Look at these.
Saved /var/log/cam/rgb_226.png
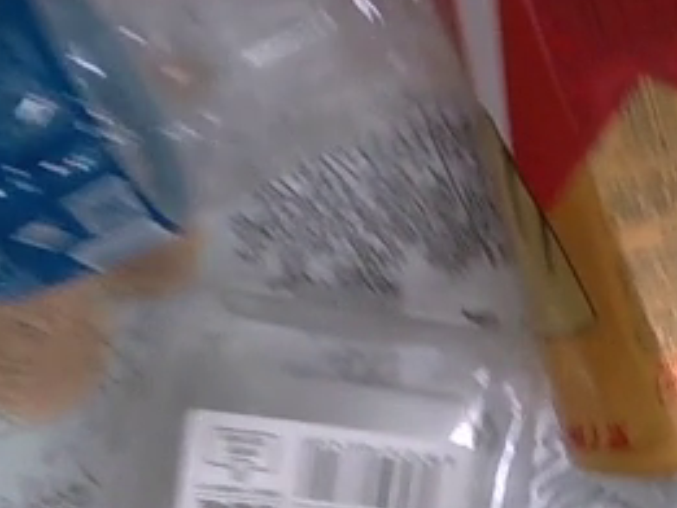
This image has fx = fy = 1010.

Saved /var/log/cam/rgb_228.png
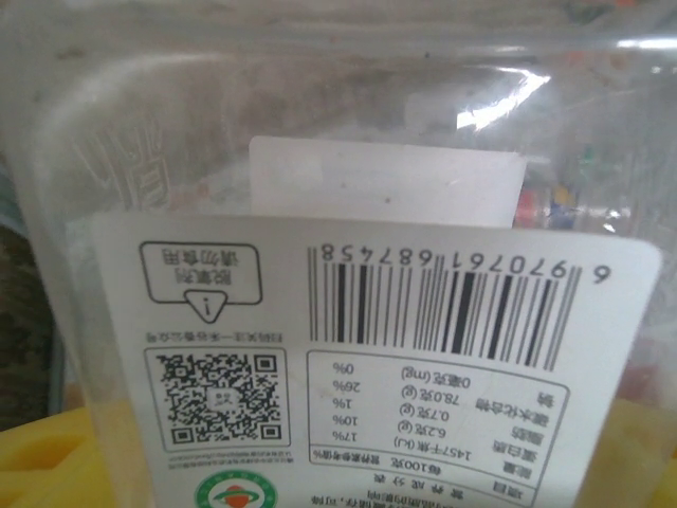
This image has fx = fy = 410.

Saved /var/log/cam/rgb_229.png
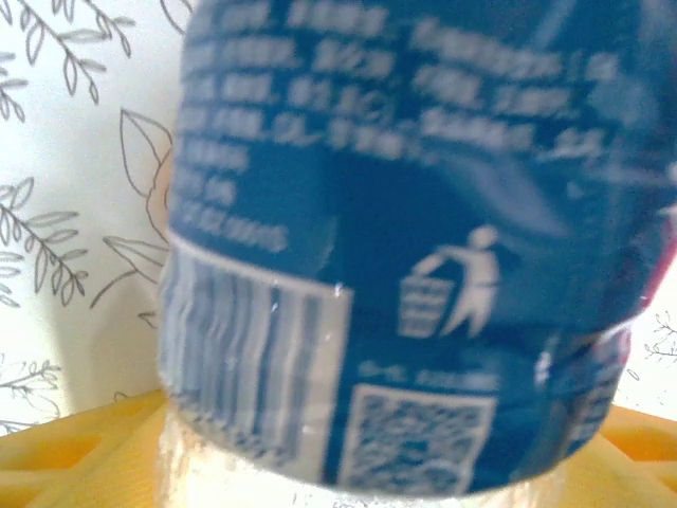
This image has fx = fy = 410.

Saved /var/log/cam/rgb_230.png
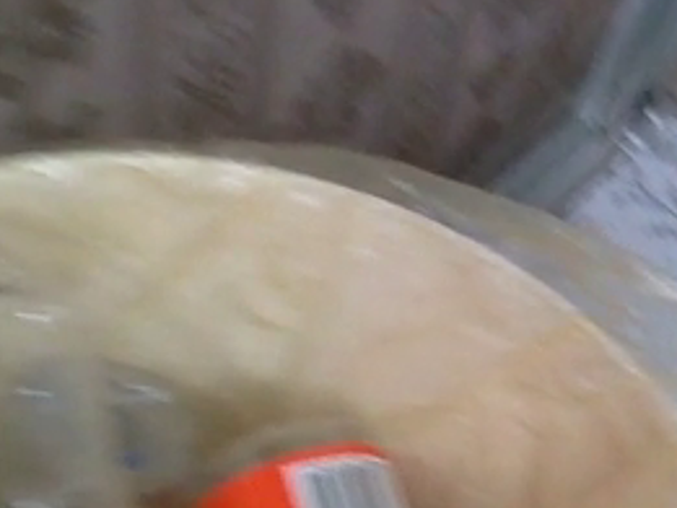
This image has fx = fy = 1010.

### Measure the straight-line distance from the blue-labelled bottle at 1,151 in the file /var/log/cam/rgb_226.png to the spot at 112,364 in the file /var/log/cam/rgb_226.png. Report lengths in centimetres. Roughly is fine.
about 8 centimeters

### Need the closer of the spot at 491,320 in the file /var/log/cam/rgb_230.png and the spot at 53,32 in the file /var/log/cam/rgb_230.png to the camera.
the spot at 491,320 in the file /var/log/cam/rgb_230.png

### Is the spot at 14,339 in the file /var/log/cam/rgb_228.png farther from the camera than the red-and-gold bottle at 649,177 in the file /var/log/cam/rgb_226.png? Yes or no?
yes

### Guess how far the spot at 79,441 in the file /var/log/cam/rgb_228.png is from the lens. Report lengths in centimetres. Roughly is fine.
about 7 centimeters

